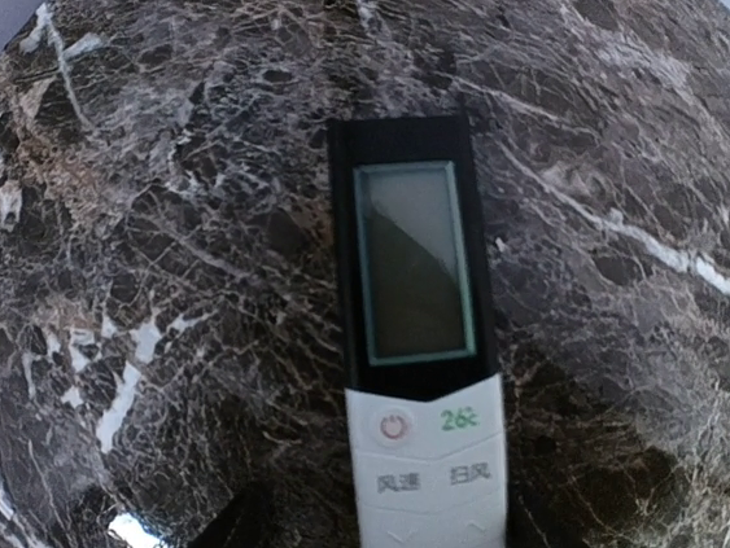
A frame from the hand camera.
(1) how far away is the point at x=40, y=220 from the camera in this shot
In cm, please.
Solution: 10.5cm
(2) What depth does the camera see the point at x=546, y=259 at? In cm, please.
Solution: 10.6cm
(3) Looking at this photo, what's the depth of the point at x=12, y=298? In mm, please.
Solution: 102mm
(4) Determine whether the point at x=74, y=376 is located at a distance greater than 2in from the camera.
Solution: Yes
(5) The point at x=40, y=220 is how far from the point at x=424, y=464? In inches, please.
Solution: 4.7in
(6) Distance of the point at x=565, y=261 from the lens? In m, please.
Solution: 0.106m
